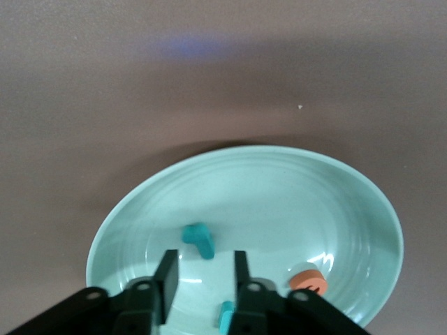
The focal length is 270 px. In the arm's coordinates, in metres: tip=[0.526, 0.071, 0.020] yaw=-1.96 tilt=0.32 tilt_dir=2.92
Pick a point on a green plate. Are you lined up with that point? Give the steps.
Green plate: at (363, 209)
Going straight down, the gripper lands at: (207, 249)
Error right in the picture ≈ 0.097 m
Error up in the picture ≈ 0.030 m
Picture right, in the arm's axes = (cos(yaw), sin(yaw)) = (cos(-1.96), sin(-1.96)) = (-0.379, -0.925)
Picture up, in the arm's axes = (-sin(yaw), cos(yaw)) = (0.925, -0.379)
Move = error right × picture right + error up × picture up = 0.097 × (-0.379, -0.925) + 0.030 × (0.925, -0.379) = (-0.009, -0.101) m
Target = tip + move = (0.526, 0.071) + (-0.009, -0.101) = (0.517, -0.030) m
Distance to move = √((-0.009)² + (-0.101)²) = 0.101 m
Lined up (within 0.02 m)? 0.101 ≥ 0.02, so no
